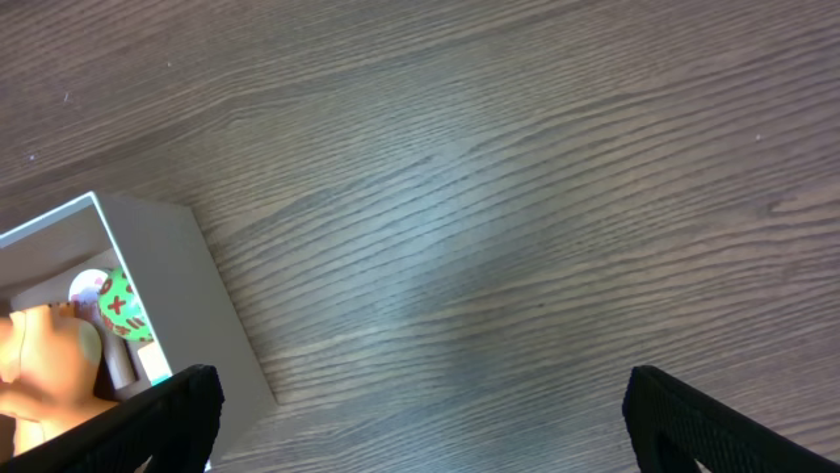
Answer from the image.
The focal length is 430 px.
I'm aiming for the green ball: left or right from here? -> left
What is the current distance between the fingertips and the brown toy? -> 13.3 inches
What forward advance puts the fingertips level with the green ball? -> 6.8 inches
